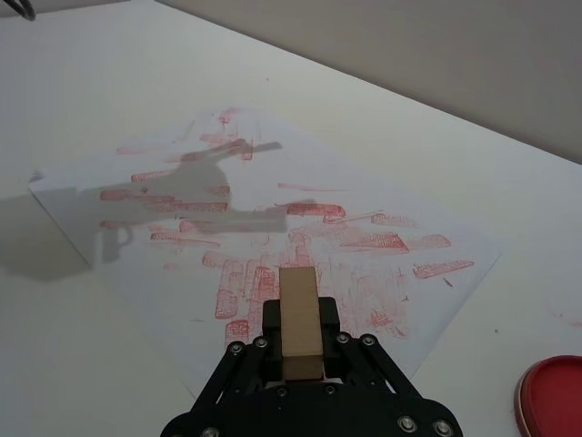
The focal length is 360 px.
What is the true 3D distance from the spot at (205, 300) to the paper at (299, 164)? (in millimetres) Number only. 144
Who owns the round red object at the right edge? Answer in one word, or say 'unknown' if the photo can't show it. Unknown
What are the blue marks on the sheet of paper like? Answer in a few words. The marks are red, not blue.
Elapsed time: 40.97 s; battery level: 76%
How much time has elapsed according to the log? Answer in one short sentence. The elapsed time is 40.97 s.
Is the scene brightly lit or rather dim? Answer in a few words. Rather dim, with soft shadows.
